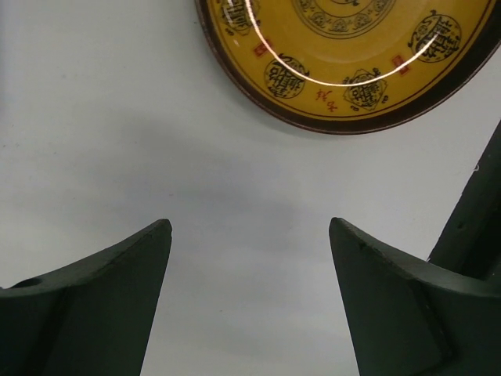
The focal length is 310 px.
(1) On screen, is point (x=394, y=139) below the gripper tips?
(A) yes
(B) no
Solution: (B) no
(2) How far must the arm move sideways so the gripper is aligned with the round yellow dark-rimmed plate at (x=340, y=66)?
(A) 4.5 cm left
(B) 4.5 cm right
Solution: (B) 4.5 cm right
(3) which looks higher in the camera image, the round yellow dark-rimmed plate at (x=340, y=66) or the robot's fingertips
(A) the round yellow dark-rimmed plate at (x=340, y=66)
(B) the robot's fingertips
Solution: (A) the round yellow dark-rimmed plate at (x=340, y=66)
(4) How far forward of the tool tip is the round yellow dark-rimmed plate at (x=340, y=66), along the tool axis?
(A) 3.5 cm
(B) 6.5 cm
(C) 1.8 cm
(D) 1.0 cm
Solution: (B) 6.5 cm
